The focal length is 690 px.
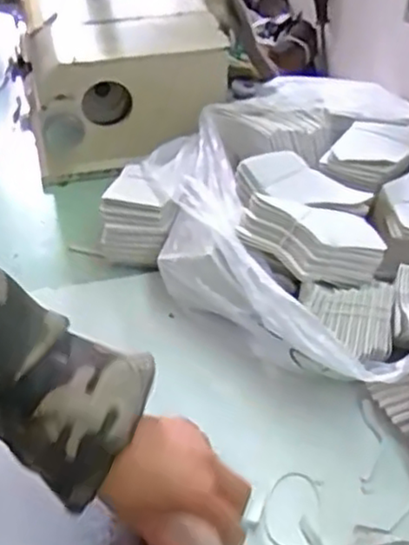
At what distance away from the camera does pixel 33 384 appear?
1.391 ft

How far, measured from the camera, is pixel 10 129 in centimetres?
100.4

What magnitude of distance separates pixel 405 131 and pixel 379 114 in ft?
0.125

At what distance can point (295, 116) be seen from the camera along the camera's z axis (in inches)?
30.64

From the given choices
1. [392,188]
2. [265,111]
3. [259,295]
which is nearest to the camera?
[259,295]

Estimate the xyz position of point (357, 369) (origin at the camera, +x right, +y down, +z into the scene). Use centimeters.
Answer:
(12.6, 8.1, 56.6)

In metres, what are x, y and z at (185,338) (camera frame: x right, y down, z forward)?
(-0.019, 0.069, 0.695)

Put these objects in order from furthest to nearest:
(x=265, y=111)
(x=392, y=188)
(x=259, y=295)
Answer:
(x=265, y=111) > (x=392, y=188) > (x=259, y=295)

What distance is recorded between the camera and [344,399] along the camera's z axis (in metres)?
0.624

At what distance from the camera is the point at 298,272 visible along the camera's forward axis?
0.643 meters

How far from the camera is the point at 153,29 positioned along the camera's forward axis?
855 mm

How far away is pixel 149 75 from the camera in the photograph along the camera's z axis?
2.680 ft

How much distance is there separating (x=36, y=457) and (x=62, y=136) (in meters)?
0.485

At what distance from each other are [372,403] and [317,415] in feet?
0.167

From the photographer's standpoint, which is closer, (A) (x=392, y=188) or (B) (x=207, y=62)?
(A) (x=392, y=188)

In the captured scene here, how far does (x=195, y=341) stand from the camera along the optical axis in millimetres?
691

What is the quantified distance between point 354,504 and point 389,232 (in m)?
0.257

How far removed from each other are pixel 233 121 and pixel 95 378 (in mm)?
432

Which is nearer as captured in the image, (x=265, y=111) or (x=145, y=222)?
(x=145, y=222)

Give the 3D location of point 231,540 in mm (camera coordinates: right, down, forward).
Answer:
(19, 192, 475)

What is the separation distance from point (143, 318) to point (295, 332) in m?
0.183

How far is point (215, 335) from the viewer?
26.98 inches

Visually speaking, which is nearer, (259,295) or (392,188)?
(259,295)
